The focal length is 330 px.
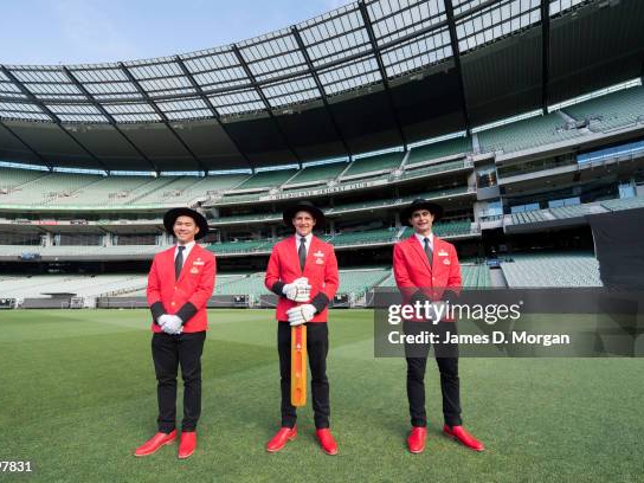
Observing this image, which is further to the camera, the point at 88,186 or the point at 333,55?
the point at 88,186

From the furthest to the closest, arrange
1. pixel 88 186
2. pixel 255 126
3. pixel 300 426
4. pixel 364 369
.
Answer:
pixel 88 186, pixel 255 126, pixel 364 369, pixel 300 426

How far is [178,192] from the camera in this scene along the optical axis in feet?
122

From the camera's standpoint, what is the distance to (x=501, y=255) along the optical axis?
25412mm

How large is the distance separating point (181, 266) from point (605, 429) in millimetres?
4118

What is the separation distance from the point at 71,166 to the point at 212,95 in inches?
985

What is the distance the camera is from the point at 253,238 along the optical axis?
116 ft

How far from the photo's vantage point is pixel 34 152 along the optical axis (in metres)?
37.0

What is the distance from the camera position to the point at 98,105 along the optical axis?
29830 mm

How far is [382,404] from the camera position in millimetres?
3784

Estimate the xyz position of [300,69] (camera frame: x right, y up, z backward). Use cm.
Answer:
(-179, 1371, -2600)

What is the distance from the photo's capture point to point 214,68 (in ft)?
84.6

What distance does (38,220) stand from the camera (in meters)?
33.8

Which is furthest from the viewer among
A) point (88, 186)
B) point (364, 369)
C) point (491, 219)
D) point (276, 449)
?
point (88, 186)

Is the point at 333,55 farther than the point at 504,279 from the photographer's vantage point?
Yes

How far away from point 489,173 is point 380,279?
12.2m

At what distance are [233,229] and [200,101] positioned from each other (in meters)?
13.2

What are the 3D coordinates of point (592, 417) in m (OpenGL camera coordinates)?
(2.63, -1.72, -3.31)

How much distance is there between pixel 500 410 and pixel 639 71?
32.8 metres

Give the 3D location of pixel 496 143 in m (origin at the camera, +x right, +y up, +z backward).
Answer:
(14.14, 7.94, -27.20)

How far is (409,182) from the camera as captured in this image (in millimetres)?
29532

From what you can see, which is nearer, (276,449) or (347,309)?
(276,449)

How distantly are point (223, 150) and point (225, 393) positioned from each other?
3634 centimetres
